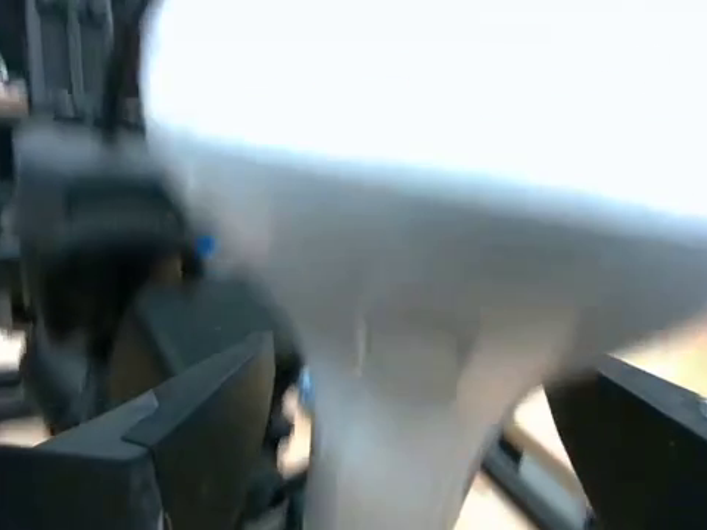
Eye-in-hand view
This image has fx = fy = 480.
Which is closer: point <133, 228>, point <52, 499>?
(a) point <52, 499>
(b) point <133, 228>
(a)
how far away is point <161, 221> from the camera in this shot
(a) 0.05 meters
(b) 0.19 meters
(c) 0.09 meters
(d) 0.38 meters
(b)
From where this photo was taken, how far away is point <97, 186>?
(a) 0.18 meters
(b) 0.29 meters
(a)
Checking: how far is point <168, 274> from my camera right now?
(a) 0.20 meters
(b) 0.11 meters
(a)
